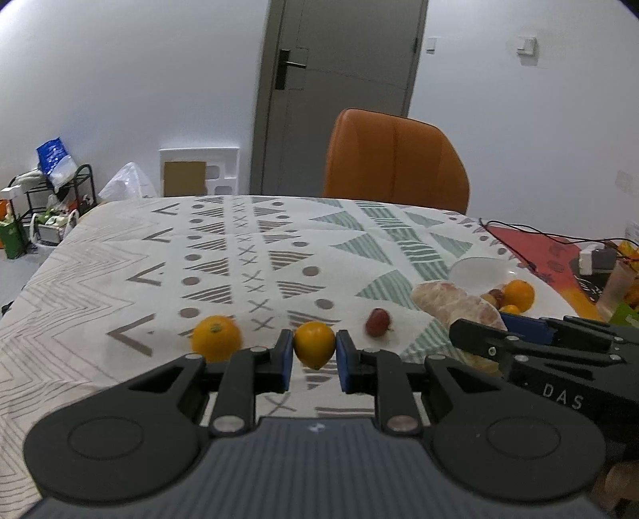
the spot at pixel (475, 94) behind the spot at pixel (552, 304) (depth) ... 73.5 centimetres
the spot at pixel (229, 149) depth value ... 148.4 centimetres
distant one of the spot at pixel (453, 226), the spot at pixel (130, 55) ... The spot at pixel (130, 55)
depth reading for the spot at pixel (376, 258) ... 36.1 centimetres
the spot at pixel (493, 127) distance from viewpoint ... 96.4 centimetres
